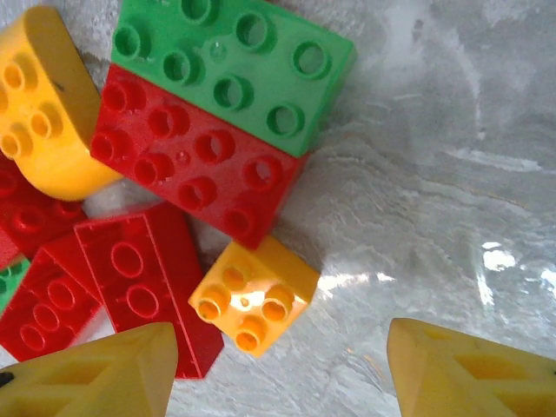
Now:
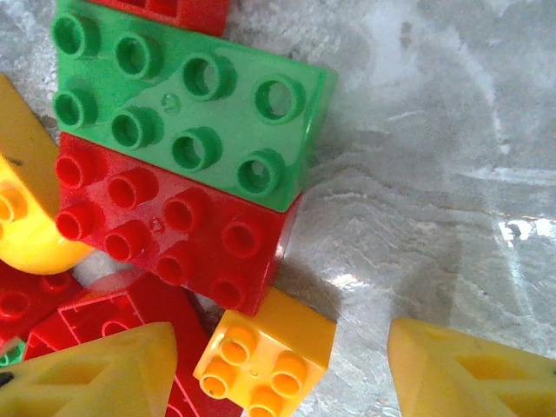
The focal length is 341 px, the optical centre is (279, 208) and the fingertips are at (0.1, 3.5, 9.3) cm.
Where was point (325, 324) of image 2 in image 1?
[311, 272]
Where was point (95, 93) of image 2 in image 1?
[153, 31]
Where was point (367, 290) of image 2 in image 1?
[351, 246]
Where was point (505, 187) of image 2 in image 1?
[477, 167]
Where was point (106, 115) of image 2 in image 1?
[159, 52]
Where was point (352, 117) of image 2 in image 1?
[363, 92]
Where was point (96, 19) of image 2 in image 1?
out of view
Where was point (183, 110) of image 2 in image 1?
[228, 58]
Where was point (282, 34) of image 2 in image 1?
[317, 13]
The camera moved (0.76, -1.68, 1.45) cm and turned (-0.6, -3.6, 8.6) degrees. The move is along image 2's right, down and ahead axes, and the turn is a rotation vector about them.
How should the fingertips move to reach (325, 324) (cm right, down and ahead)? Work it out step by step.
In image 1: (311, 272)
Lens distortion: small
Corrected for the turn = (311, 272) rotated by (0.6, 3.6, -8.6) degrees = (342, 262)
Parallax in y = 262 − 324 = -62 px
Pixels from centre = 262 − 208 = 54 px
Depth = (focal length × move down − pixels from centre × move ahead) / parallax = (341 × (-1.68) − 54 × 1.45) / (-62) = (-572.88 − 78.3) / (-62) = -651.18 / (-62) = 10.5 cm
Right of the camera = (x − centre x) × depth / focal length = (325 − 279) × 10.5 / 341 = 1.4 cm
Down from the camera = (y − centre y) × depth / focal length = (324 − 208) × 10.5 / 341 = 3.6 cm
Offset = (right, down, depth) − fingertips = (1.4, 3.6, 10.5) − (0.1, 3.5, 9.3) = (1.3, 0.1, 1.2) cm
Would the fingertips close on that exact spot? maybe
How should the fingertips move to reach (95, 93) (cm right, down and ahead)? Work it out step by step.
In image 1: (153, 31)
Lens distortion: small
Corrected for the turn = (153, 31) rotated by (0.6, 3.6, -8.6) degrees = (152, 50)
Parallax in x = 152 − 95 = 57 px
Pixels from centre = 152 − 279 = -127 px
Depth = (focal length × move right − pixels from centre × move ahead) / parallax = (341 × 0.76 − (-127) × 1.45) / 57 = (259.16 − (-184.15)) / 57 = 443.31 / 57 = 7.8 cm
Right of the camera = (x − centre x) × depth / focal length = (95 − 279) × 7.8 / 341 = -4.2 cm
Down from the camera = (y − centre y) × depth / focal length = (93 − 208) × 7.8 / 341 = -2.6 cm
Offset = (right, down, depth) − fingertips = (-4.2, -2.6, 7.8) − (0.1, 3.5, 9.3) = (-4.3, -6.1, -1.5) cm
Would the fingertips close on that exact spot? no
